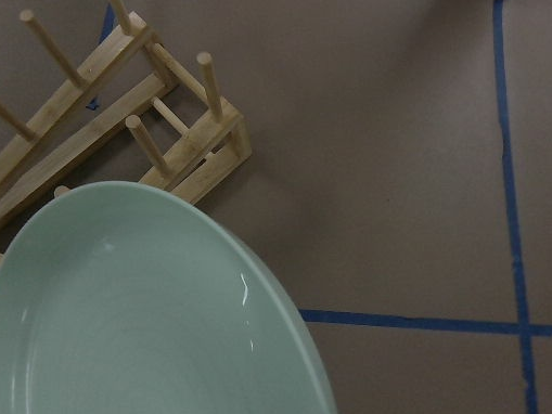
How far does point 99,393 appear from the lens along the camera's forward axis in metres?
0.23

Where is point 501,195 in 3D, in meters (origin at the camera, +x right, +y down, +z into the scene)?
(0.207, -0.010, 0.452)

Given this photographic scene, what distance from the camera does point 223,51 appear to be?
0.50 meters

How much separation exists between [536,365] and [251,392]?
0.32 m

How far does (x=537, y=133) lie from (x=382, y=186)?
0.530 ft

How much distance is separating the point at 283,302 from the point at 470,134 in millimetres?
358

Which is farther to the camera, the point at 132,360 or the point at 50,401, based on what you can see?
the point at 50,401

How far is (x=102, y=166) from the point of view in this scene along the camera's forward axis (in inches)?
18.50

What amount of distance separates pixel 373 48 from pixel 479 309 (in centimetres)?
27.0

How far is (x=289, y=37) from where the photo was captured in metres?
0.51

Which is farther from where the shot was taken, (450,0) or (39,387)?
(450,0)

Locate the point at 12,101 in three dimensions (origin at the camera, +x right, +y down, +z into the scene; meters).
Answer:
(-0.253, -0.102, 0.494)

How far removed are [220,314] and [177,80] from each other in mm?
335

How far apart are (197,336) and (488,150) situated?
0.36 metres

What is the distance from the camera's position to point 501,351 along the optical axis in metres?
0.41

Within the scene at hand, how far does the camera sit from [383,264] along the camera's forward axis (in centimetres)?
43.9

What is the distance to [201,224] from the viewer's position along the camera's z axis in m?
0.20

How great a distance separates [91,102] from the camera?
486mm

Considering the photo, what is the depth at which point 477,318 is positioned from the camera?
16.68 inches

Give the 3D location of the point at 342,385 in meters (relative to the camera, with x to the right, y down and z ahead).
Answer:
(0.054, 0.146, 0.413)

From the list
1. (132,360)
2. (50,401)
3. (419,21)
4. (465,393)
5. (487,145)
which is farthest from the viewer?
(419,21)

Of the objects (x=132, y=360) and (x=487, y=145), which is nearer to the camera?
(x=132, y=360)

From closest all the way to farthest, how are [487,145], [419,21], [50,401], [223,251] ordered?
[223,251], [50,401], [487,145], [419,21]
